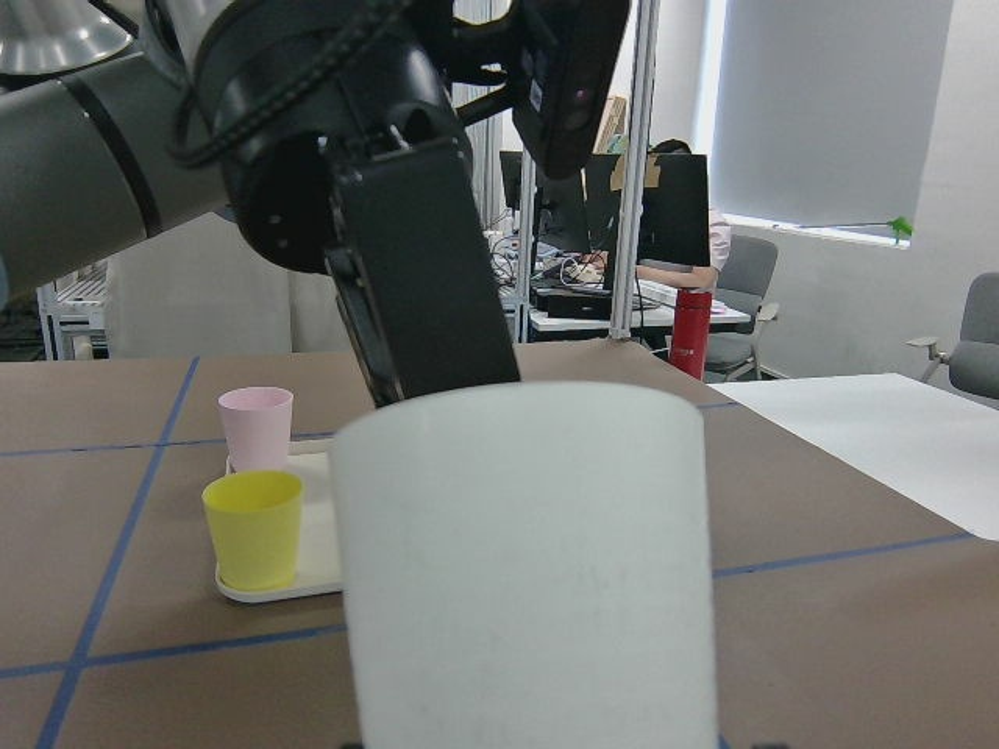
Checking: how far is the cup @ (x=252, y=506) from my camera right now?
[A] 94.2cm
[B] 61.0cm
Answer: [B] 61.0cm
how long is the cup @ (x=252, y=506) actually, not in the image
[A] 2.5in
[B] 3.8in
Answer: [B] 3.8in
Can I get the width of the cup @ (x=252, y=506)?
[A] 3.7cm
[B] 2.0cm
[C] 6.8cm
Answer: [C] 6.8cm
